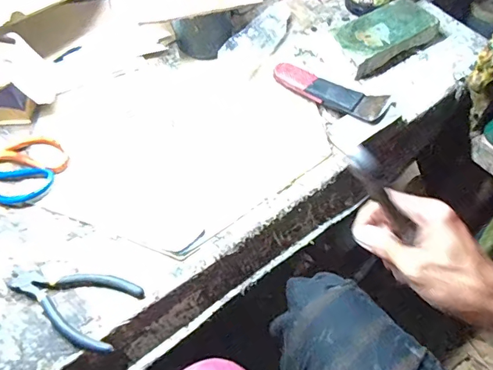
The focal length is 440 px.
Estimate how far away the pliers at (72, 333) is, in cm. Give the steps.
Edge pixels: (10, 289), (143, 289)
Actual span parallel to the image plane ≈ 14.2 cm
Span in pixels = 143 − 10 = 133 px
Distance = focal length × actual span / span in pixels = 440 × 14.2 / 133 = 47.0 cm
